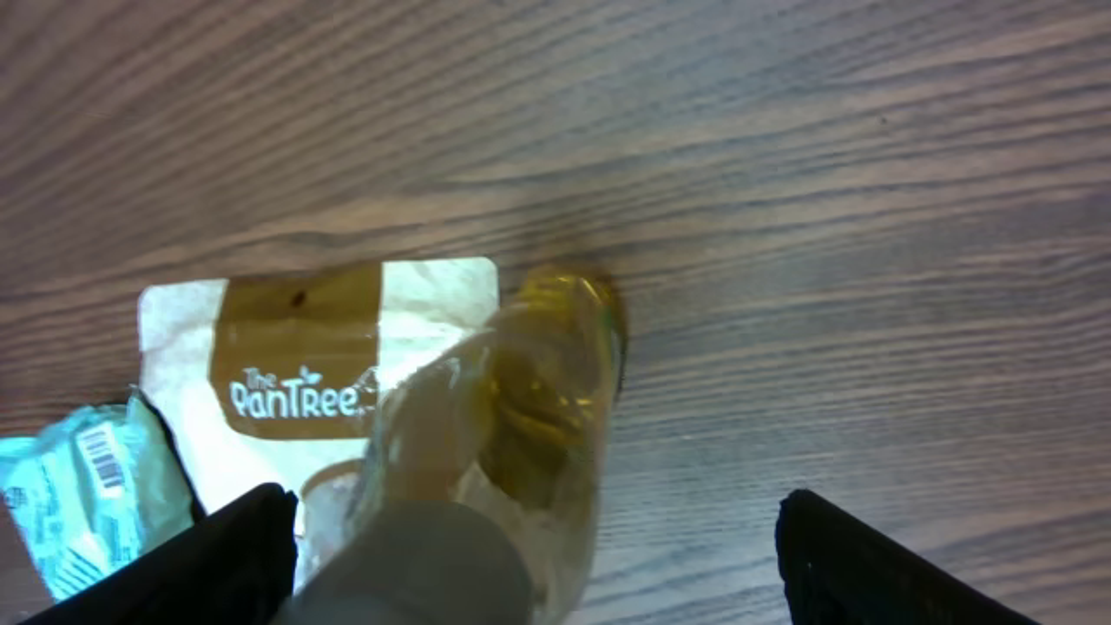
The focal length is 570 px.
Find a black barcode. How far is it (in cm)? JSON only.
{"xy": [94, 440], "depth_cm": 22.9}
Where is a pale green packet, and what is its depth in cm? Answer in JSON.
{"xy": [98, 500], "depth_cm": 22.8}
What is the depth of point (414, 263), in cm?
21.8
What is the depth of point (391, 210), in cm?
22.0
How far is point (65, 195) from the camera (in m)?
0.24
